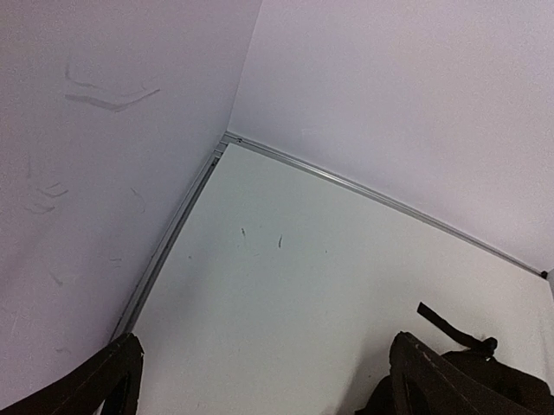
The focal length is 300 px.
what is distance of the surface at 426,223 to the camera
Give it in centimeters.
around 63.3 centimeters
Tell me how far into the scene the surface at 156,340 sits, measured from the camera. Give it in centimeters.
around 33.0 centimeters
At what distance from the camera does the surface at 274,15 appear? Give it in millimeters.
around 438 millimeters
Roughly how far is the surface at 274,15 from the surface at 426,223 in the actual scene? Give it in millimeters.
around 556 millimeters
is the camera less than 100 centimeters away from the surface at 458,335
yes
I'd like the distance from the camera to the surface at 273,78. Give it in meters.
around 0.529 meters
